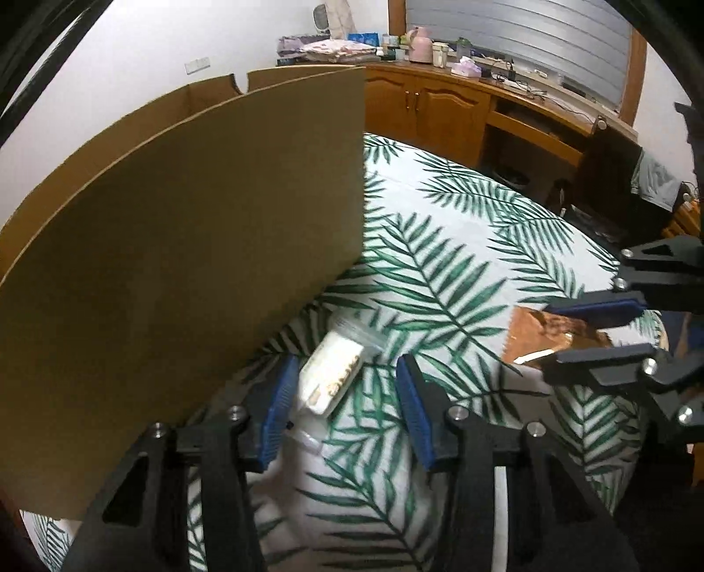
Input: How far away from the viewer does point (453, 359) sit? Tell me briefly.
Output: I'd estimate 0.139 metres.
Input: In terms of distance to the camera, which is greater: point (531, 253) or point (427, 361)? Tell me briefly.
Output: Farther: point (531, 253)
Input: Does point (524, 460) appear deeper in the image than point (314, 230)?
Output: No
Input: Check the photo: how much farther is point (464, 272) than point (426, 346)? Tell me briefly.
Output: Point (464, 272) is 0.030 metres farther back.
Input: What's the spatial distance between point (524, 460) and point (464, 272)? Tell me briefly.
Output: Best guess: 0.140 metres.
